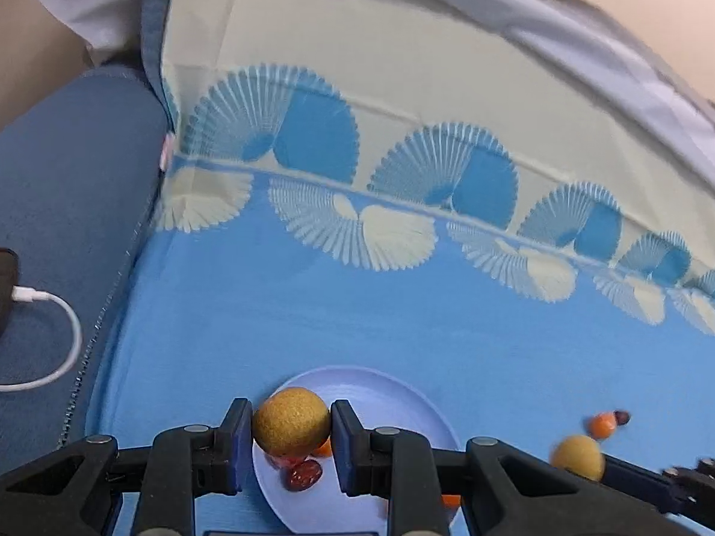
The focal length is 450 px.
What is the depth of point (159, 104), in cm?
57.5
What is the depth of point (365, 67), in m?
0.59
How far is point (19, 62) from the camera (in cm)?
70.3
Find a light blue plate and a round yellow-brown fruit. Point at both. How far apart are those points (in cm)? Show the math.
Light blue plate: pixel (378, 397), depth ≈ 43.8 cm
Round yellow-brown fruit: pixel (292, 422), depth ≈ 13.3 cm
Offset in the image plane ≈ 10.5 cm
Depth offset = 43.8 - 13.3 = 30.5 cm
Distance = √(offset in the image plane² + depth offset²) = √(10.5² + 30.5²) = 32.3 cm
